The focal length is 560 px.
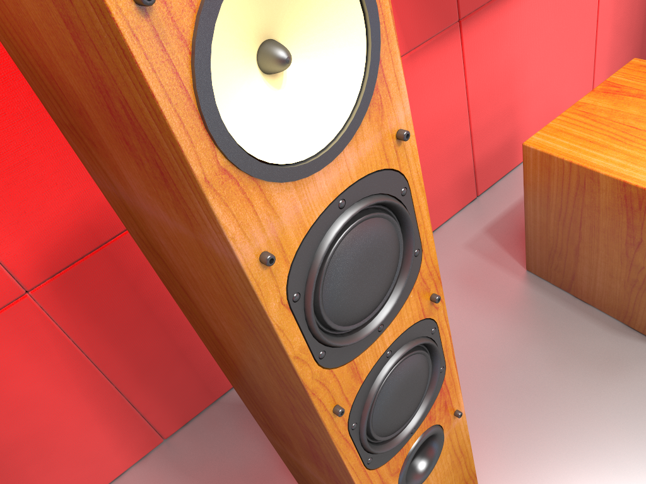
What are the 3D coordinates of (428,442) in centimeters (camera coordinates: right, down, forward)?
(15, 28, 77)

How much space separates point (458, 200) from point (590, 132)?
1.55 feet

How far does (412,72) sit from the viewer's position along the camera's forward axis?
1.19 m

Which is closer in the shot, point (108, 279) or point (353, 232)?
point (353, 232)

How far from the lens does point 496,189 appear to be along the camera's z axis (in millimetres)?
1537

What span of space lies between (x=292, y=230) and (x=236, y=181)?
7 cm

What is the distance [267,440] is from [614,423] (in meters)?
0.67

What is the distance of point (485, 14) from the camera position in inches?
49.0

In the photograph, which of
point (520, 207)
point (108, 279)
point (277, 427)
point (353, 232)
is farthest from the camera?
point (520, 207)

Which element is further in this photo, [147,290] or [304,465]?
[147,290]

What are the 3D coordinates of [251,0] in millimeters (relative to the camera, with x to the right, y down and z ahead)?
(-44, -148, 343)

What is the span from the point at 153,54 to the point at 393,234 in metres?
0.28

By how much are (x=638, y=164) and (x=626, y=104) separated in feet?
0.62

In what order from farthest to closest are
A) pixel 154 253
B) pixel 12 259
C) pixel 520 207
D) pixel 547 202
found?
pixel 520 207 → pixel 547 202 → pixel 12 259 → pixel 154 253

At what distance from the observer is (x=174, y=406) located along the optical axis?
3.94ft

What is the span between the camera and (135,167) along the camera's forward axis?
42 centimetres

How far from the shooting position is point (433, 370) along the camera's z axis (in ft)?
2.25

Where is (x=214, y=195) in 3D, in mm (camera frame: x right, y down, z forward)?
(-69, -30, 357)

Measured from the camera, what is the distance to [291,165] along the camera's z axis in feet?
1.30

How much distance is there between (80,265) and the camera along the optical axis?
3.07 feet

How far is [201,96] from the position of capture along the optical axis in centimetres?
32

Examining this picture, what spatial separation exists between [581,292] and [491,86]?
0.54 metres

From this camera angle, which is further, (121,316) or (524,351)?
(524,351)
